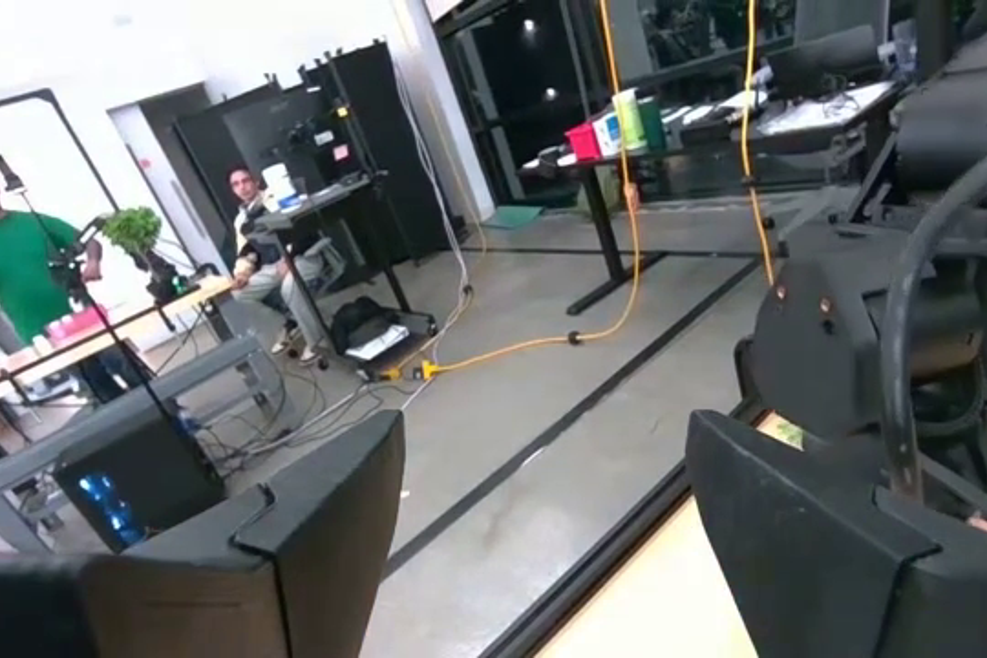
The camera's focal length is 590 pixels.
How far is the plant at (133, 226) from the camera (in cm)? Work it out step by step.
True size ≈ 21.3 cm
Edges: (121, 248), (145, 207)
Size in pixels = √((145 − 121)² + (248 − 207)²) = 48 px
Distance = focal length × true size ÷ size in pixels = 590 × 21.3 ÷ 48 = 261.8 cm
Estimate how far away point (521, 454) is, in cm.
236.6
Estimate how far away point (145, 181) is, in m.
4.15
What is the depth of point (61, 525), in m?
2.85
